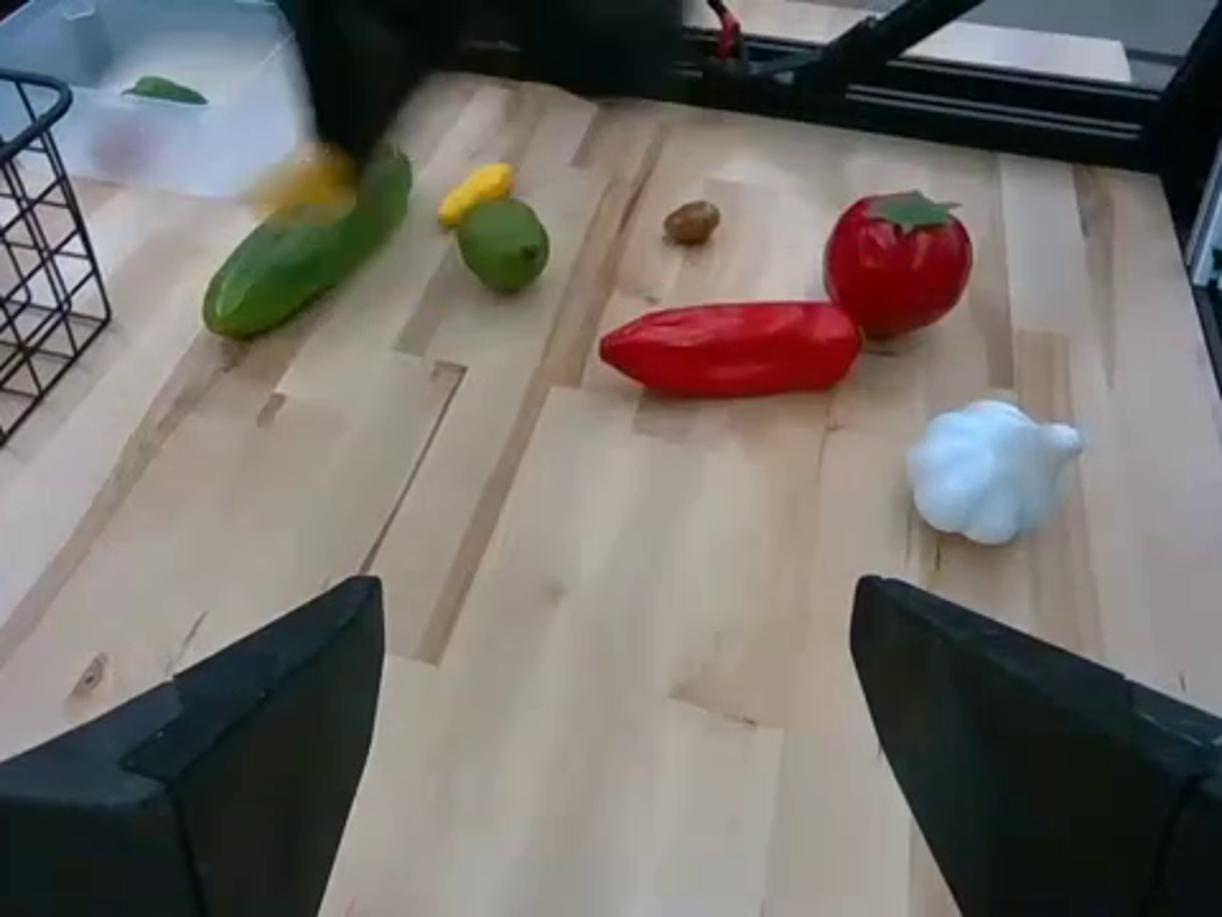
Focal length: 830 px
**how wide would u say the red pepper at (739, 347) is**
Best guess: 1.7 in.

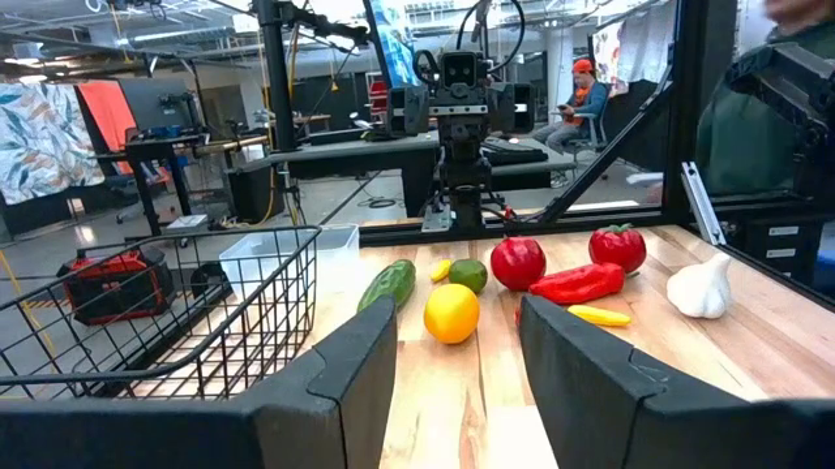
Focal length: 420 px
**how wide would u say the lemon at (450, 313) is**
Best guess: 2.2 in.

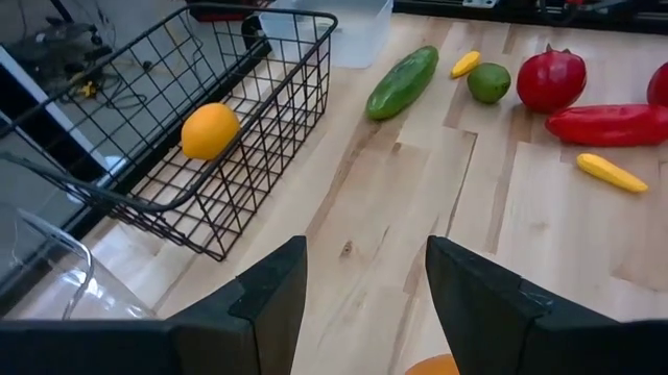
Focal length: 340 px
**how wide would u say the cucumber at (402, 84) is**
Best guess: 1.9 in.

